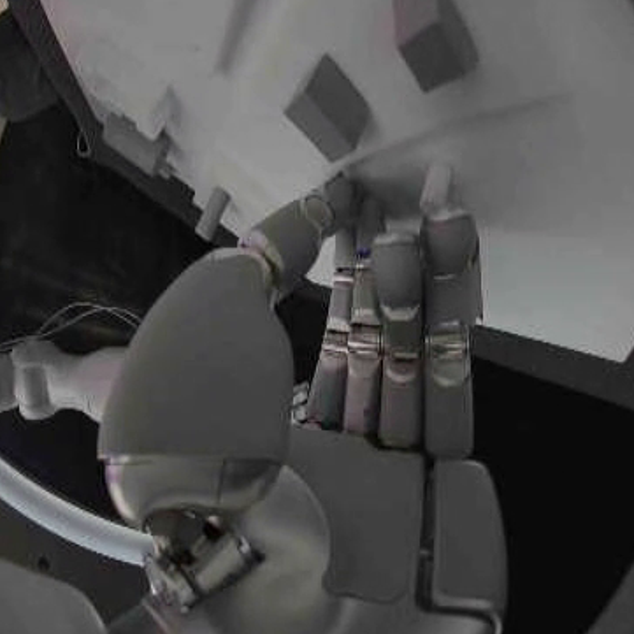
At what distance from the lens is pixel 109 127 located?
0.13m

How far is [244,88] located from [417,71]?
0.274ft

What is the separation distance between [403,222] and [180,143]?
18.4 centimetres

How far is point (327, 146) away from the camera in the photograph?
0.06m

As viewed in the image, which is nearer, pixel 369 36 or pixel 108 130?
pixel 369 36

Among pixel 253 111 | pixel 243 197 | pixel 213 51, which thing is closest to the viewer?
pixel 213 51

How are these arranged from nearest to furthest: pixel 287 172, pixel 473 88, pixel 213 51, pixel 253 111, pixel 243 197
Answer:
pixel 473 88, pixel 213 51, pixel 253 111, pixel 287 172, pixel 243 197

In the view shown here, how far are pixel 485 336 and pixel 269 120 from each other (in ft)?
0.74

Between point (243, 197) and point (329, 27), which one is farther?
point (243, 197)

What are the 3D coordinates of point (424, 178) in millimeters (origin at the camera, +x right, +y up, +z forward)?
(45, 44, 86)

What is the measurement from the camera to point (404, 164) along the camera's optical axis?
0.278 ft

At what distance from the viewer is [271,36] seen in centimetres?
5.5

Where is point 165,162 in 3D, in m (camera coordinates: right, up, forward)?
(-0.168, 0.136, 0.208)

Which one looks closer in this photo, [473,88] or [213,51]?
[473,88]

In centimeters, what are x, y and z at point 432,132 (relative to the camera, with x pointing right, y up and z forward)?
(4.0, 4.8, 6.5)

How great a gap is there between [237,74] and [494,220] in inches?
4.75

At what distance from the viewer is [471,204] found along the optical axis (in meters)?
0.08

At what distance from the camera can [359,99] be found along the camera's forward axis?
0.06 m

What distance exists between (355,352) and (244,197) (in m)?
0.14

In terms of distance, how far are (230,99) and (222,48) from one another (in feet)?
0.10

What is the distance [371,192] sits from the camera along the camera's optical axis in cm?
11.2

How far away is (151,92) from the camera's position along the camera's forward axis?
9.5cm

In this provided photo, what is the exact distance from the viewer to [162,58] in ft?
0.25
